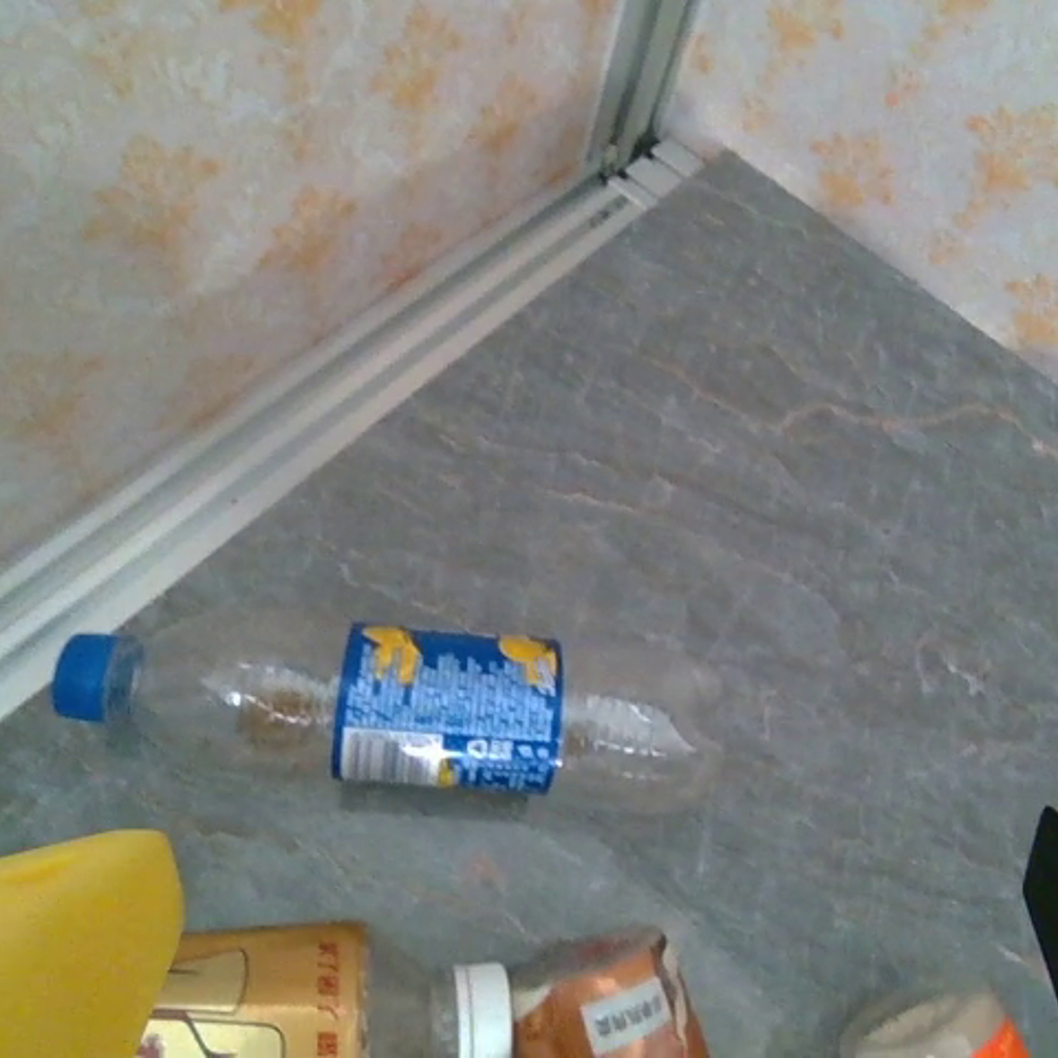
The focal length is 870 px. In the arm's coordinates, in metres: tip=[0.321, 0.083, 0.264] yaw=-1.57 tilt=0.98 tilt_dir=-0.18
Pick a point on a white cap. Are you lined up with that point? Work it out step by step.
White cap: pixel (483, 990)
Going straight down, the gripper lands at: (423, 960)
Gap right in the picture ~ 0.016 m
Gap up in the picture ~ -0.011 m
Picture right, in the arm's axes = (cos(yaw), sin(yaw)) = (cos(-1.57), sin(-1.57)) = (0.001, -1.000)
Picture up, in the arm's axes = (-sin(yaw), cos(yaw)) = (1.000, 0.001)
Move = gap right * picture right + gap up * picture up = 0.016 * (0.001, -1.000) + (-0.011) * (1.000, 0.001) = (-0.011, -0.016) m
New position = tip + move = (0.321, 0.083) + (-0.011, -0.016) = (0.310, 0.067) m
Length of the move = sqrt((-0.011)**2 + (-0.016)**2) = 0.019 m
Lined up (within 0.02 m)? 0.019 < 0.02, so yes
